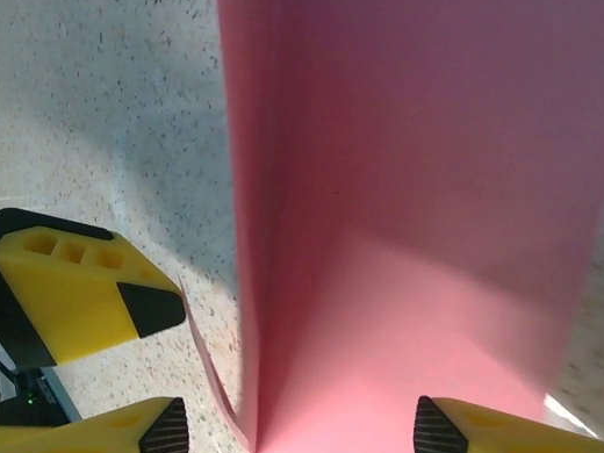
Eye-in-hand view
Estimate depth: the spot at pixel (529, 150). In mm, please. About 94 mm from the camera.
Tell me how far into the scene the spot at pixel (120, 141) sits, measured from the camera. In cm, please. It's about 24 cm away.
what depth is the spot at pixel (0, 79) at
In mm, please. Roughly 408 mm.
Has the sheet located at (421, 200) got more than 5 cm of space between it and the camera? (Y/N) Y
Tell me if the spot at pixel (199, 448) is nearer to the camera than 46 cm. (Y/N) Y
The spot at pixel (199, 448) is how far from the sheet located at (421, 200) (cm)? approx 18 cm
